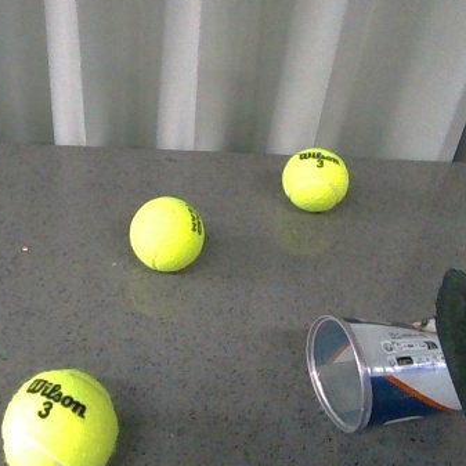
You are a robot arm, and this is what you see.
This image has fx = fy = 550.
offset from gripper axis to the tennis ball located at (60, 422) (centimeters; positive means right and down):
[-6, 20]
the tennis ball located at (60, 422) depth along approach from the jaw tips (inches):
5
